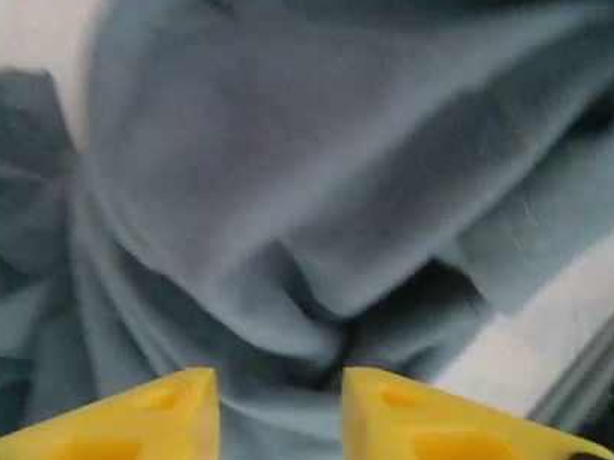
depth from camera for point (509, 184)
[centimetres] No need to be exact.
About 12 cm.
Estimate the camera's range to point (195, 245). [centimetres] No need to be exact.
About 13 cm.
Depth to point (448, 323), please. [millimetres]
About 174 mm.
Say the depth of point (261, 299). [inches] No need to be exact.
About 6 in.
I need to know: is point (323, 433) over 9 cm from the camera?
Yes.
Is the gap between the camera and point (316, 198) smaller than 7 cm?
No.
